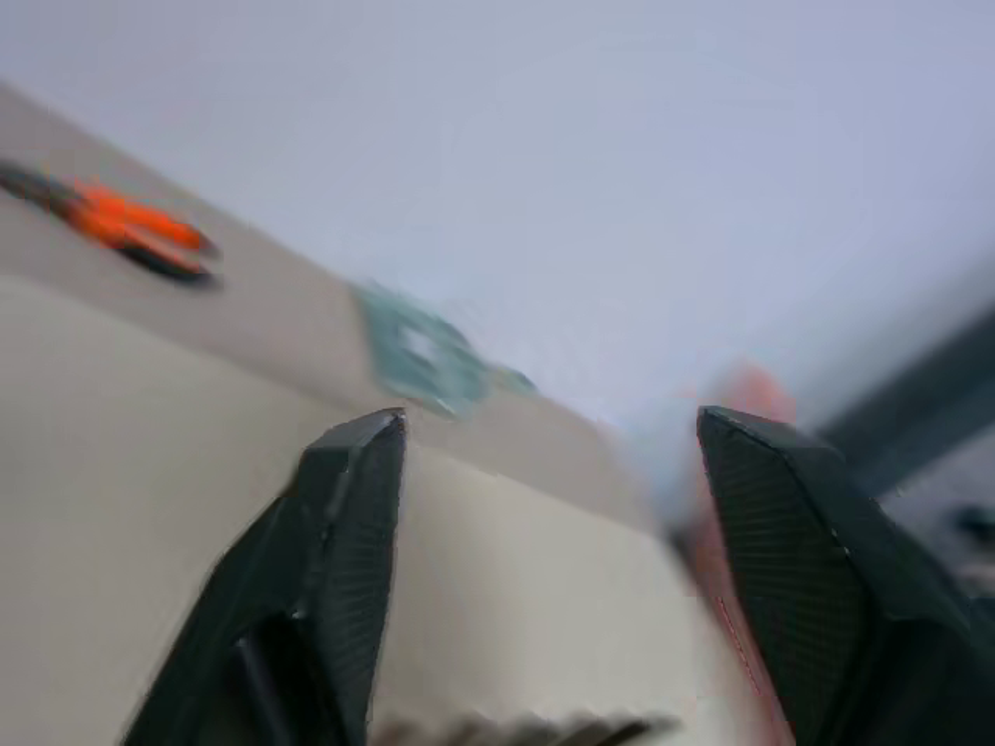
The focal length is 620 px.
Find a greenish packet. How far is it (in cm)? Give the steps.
Pixel: (423, 353)
Edge pixels: (364, 323), (484, 395)
Size in the image = sqrt((484 - 364)**2 + (395 - 323)**2) = 140 px
Real size ~ 13.5 cm
Depth = focal length * real size / size in the image = 620 * 13.5 / 140 = 59.8 cm
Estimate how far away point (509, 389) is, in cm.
74.0
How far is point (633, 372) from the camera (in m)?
0.848
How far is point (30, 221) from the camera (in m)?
0.358
